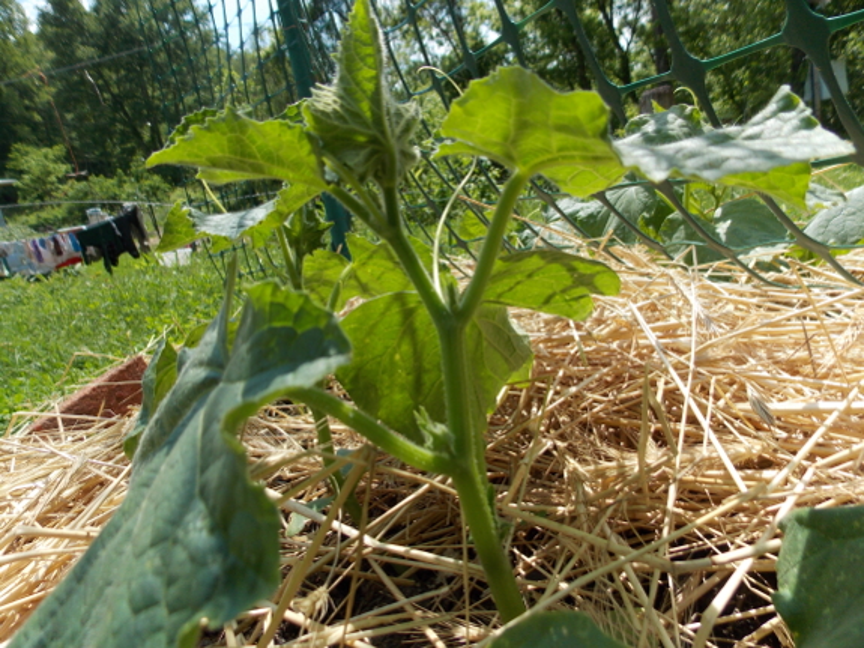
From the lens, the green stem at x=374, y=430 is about 285mm away.
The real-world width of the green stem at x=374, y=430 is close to 6mm.
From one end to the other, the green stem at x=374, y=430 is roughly 59mm.
